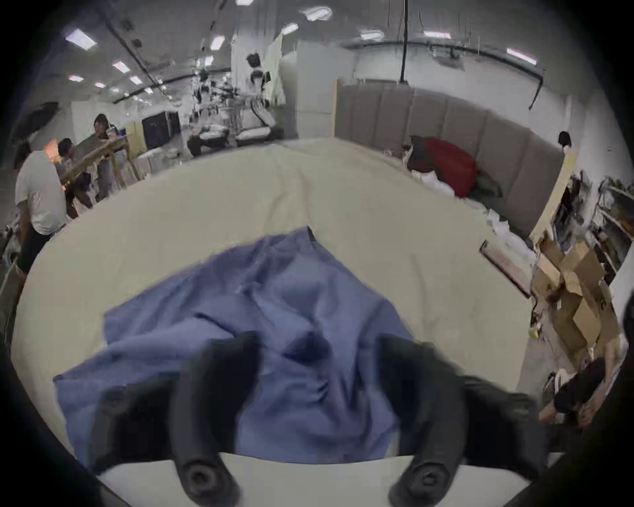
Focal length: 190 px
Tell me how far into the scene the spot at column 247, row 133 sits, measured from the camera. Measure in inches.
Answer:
Approx. 85.4in.
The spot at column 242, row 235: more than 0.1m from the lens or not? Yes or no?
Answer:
Yes.
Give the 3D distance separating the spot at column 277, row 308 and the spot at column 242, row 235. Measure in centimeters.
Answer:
Approx. 16.7cm.
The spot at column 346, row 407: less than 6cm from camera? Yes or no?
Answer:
No.
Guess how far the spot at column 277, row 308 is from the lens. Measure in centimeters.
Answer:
Approx. 16.9cm.
